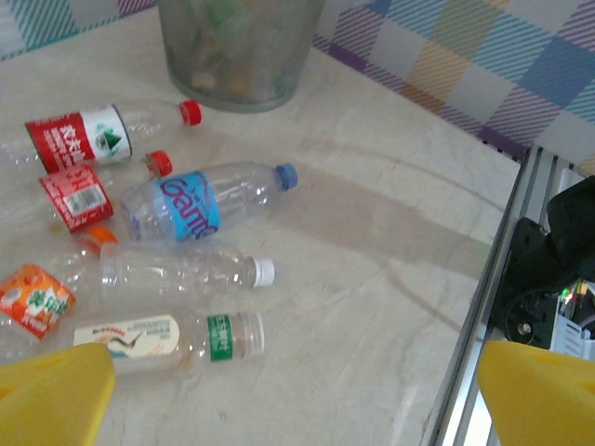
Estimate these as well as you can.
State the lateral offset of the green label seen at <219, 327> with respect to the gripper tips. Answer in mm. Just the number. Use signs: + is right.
-63
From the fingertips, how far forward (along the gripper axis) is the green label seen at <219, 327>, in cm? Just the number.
17
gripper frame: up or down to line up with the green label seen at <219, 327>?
down
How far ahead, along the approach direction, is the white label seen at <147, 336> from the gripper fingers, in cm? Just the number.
15
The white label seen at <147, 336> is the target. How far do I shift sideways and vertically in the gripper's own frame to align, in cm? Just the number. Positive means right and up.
[-11, -13]
